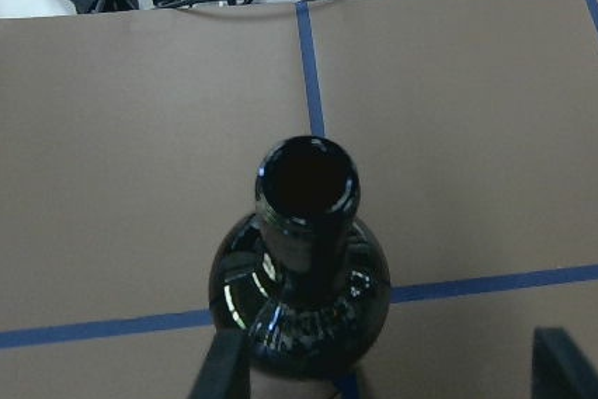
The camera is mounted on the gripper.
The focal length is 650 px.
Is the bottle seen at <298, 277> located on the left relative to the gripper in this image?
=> yes
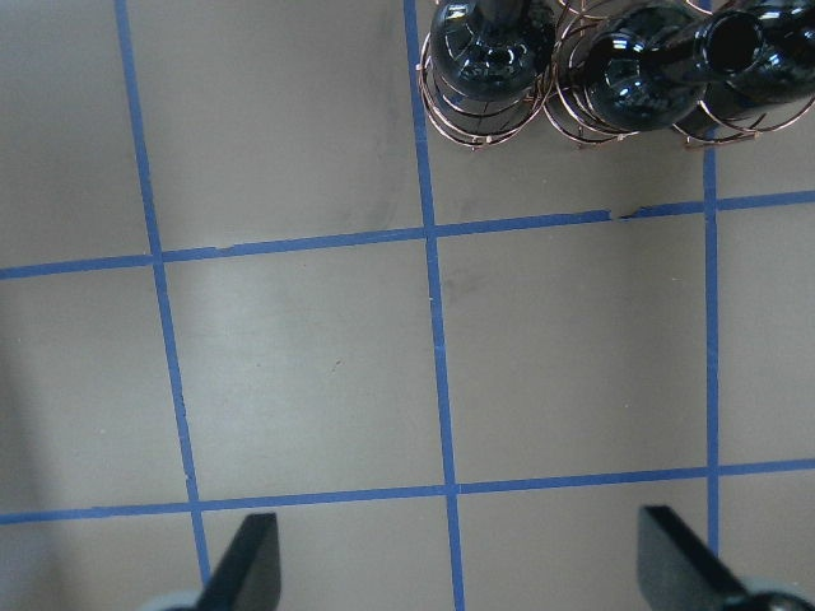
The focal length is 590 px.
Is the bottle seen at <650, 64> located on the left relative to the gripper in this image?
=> no
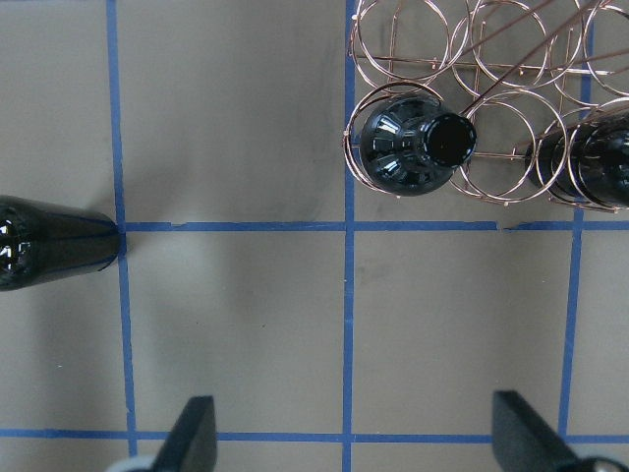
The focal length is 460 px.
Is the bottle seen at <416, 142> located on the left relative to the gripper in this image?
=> no
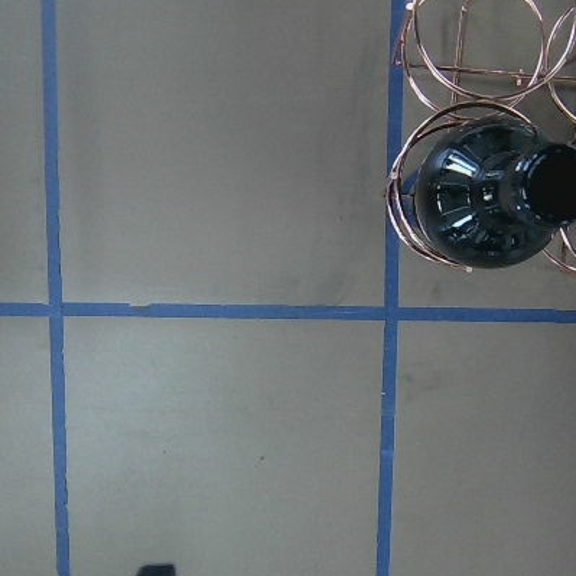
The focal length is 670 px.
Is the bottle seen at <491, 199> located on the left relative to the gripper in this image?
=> no
